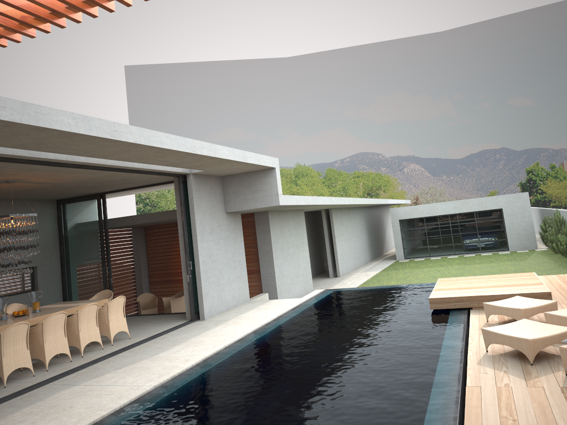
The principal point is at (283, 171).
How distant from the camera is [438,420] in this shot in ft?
14.2

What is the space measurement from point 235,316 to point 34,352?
4.15 m

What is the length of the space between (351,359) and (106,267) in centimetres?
839

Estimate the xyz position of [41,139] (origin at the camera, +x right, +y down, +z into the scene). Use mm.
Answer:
(-3026, -397, 6112)

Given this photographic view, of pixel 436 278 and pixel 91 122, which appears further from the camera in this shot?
pixel 436 278

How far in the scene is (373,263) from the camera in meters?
25.9

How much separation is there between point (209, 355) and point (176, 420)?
8.45ft

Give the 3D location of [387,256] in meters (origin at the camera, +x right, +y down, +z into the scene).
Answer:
(6.18, 5.04, 28.95)

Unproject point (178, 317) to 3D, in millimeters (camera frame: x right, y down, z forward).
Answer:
(-2441, 3396, 11381)

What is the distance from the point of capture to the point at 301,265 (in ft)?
55.3

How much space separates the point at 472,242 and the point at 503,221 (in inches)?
72.6

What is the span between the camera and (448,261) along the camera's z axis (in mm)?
22677

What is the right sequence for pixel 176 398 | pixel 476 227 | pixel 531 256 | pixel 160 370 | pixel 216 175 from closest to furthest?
pixel 176 398 → pixel 160 370 → pixel 216 175 → pixel 531 256 → pixel 476 227

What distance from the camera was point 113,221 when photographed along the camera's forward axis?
1358 cm

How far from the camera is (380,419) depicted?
4.52m

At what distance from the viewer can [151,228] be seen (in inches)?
660

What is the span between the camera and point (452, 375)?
5470 mm

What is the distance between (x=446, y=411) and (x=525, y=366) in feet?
4.99

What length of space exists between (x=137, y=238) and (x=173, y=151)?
943 cm

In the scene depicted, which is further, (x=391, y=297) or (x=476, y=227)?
(x=476, y=227)

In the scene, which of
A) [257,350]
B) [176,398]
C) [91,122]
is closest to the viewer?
[176,398]

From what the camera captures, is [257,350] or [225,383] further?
[257,350]

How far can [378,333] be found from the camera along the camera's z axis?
305 inches
